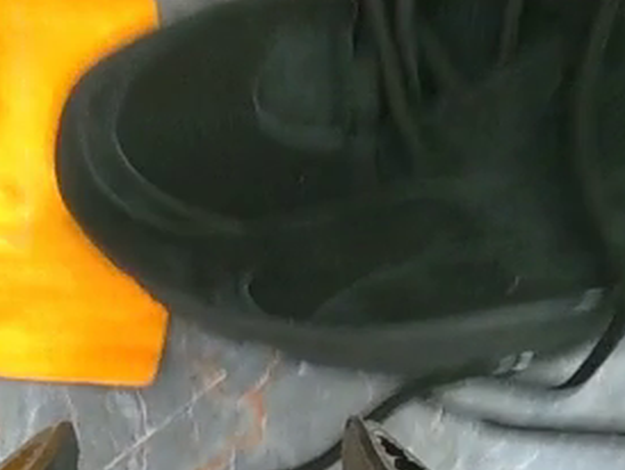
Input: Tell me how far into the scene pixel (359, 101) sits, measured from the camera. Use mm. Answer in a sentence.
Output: The range from the camera to pixel (359, 101) is 194 millimetres.
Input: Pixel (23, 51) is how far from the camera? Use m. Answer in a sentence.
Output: Pixel (23, 51) sits 0.277 metres from the camera.
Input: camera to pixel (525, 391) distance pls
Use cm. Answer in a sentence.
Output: Along the camera's viewing axis, pixel (525, 391) is 24.6 centimetres out.
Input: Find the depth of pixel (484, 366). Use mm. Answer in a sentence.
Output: Pixel (484, 366) lies at roughly 248 millimetres from the camera.
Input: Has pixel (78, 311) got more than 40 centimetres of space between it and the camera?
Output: no
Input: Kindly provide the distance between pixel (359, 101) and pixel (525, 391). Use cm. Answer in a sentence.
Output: The straight-line distance between pixel (359, 101) and pixel (525, 391) is 10.0 centimetres.
